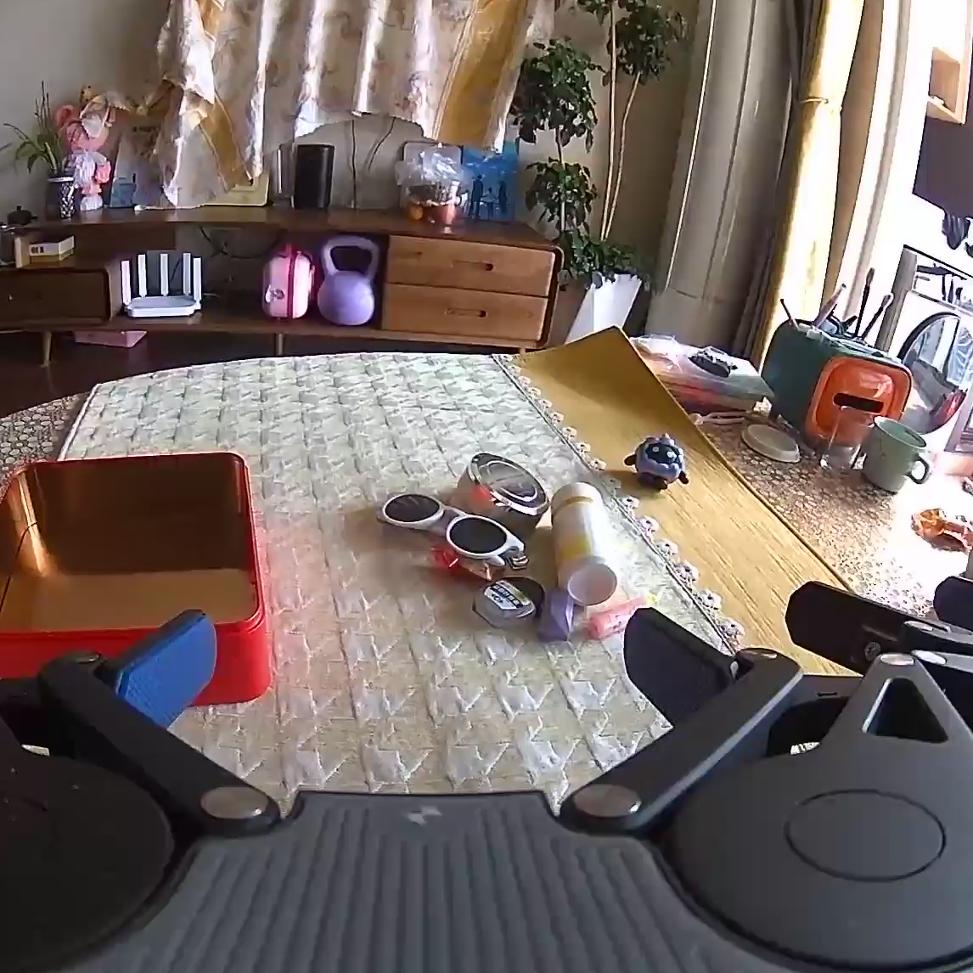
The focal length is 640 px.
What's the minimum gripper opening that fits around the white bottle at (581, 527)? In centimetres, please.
About 4.3 centimetres, judging by the image.
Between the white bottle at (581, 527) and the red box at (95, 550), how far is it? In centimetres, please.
About 36.6 centimetres, straight-line.
